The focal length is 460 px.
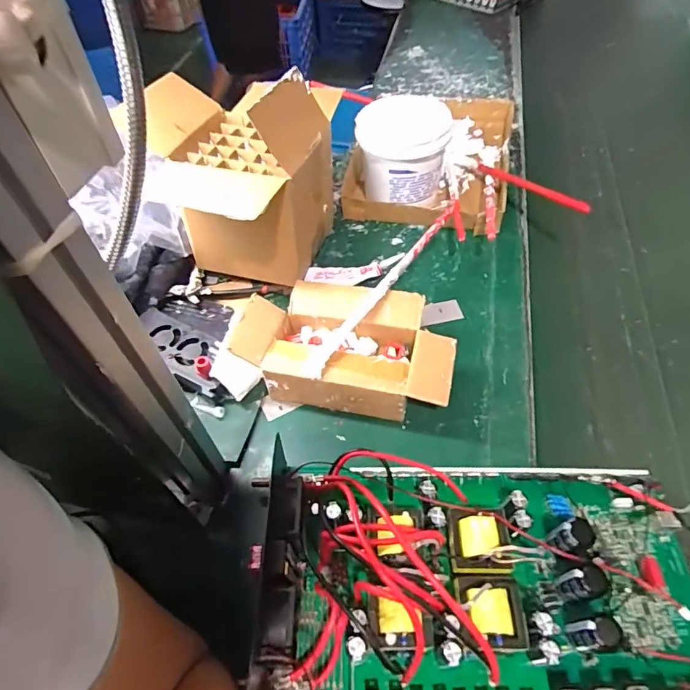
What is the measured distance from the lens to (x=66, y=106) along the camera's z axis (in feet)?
0.660

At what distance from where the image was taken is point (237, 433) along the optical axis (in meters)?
0.469

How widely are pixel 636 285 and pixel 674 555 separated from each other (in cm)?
33.2

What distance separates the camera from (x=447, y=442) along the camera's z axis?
451 mm

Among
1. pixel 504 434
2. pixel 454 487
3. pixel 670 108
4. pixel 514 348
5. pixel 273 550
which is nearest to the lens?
pixel 273 550

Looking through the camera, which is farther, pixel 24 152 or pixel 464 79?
pixel 464 79

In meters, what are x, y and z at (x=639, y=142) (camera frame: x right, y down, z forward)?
(1.250, -0.859, 1.937)

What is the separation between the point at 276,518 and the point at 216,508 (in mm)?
107

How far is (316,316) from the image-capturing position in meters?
0.498

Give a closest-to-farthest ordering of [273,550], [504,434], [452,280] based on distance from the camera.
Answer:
[273,550]
[504,434]
[452,280]

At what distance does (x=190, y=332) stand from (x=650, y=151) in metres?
2.138

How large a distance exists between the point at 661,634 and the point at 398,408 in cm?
26.6

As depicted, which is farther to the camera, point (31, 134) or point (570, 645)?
point (570, 645)

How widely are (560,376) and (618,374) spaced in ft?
0.205

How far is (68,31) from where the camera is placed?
0.614ft

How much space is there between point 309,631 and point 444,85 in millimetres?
949

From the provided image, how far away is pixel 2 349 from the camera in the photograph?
0.207m

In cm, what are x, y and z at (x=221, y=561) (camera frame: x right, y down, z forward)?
(-10.8, 19.0, 40.0)

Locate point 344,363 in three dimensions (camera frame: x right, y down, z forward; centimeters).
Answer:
(0.0, 1.9, 45.6)

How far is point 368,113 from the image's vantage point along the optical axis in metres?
0.614

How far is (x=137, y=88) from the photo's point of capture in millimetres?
268

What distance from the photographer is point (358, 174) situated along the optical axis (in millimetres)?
732
